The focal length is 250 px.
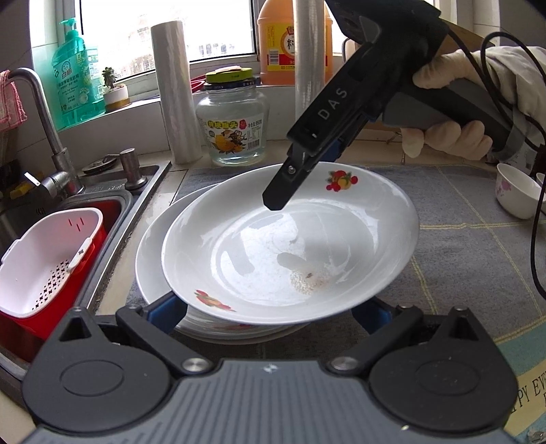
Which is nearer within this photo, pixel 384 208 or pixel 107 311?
pixel 384 208

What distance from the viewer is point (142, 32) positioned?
41.8 cm

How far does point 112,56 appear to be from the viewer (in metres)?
0.438

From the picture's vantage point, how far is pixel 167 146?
1.552 ft

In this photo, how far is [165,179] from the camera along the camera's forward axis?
14.90 inches

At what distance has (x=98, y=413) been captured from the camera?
0.113 feet

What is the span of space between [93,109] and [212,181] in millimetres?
394

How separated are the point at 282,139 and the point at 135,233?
326 mm

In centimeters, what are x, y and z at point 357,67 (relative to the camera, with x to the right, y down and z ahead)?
(4.7, -8.7, 11.0)

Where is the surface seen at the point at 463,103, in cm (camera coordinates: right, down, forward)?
(13.4, -8.7, 12.1)

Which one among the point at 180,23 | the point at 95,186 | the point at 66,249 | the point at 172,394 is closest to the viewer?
the point at 172,394

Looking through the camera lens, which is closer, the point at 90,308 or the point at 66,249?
the point at 90,308

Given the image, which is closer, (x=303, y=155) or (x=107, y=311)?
(x=303, y=155)

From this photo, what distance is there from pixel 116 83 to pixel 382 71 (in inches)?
25.39

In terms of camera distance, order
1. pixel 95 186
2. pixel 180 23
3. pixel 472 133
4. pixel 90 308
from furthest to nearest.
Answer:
pixel 95 186
pixel 180 23
pixel 90 308
pixel 472 133

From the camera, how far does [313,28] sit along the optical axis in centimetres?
28.0

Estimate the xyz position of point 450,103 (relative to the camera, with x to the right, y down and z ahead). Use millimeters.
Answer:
(123, -86, 125)

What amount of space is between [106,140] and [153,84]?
0.561 ft

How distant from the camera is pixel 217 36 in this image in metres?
0.452

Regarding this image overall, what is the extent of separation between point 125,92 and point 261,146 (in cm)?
35.0

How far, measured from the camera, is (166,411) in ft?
0.136

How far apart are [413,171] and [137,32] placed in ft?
2.238

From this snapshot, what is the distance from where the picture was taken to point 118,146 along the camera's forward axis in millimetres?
464
